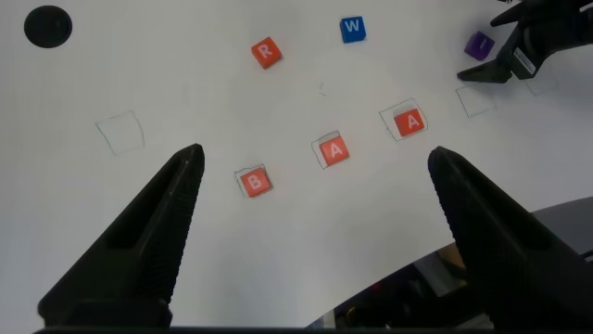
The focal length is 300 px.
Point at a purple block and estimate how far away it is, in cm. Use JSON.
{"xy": [479, 44], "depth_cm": 43.0}
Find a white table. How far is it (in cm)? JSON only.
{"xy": [185, 74], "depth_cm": 40.3}
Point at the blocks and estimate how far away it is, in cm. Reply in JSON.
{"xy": [334, 149], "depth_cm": 39.8}
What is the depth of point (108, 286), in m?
0.07
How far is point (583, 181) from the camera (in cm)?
44.0
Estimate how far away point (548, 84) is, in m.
0.45
